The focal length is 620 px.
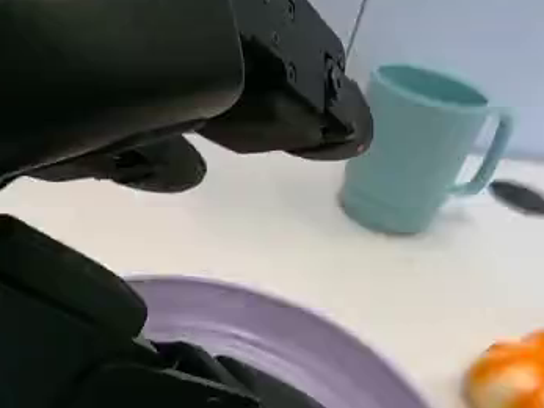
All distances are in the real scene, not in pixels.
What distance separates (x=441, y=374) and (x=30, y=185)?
25.4cm

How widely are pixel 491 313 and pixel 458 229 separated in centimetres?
9.5

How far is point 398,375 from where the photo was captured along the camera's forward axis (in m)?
0.26

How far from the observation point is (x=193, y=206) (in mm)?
388

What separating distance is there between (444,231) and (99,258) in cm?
24.2

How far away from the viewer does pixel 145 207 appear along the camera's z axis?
0.37 metres

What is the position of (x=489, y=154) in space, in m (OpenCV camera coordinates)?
(0.146, -0.033, 0.422)

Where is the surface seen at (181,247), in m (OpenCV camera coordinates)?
(-0.051, 0.025, 0.347)

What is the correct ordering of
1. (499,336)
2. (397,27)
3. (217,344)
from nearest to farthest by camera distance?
1. (217,344)
2. (499,336)
3. (397,27)

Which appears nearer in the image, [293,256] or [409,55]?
[293,256]

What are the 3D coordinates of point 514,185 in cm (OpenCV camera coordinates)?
(20.7, -1.5, 53.6)

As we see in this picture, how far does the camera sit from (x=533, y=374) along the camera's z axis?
0.911ft

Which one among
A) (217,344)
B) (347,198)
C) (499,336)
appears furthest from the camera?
(347,198)

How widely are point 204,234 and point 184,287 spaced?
0.289 feet

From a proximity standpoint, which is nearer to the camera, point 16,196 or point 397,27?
point 16,196

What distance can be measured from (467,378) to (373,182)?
14.6cm

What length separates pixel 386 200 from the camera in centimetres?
40.4

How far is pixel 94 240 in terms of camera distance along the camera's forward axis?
333 millimetres

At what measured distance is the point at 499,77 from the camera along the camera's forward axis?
53.9cm

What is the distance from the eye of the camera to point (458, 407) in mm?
289

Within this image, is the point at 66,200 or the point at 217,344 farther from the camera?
the point at 66,200

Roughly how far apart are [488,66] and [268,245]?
28.0 centimetres

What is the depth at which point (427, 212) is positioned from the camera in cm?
41.3
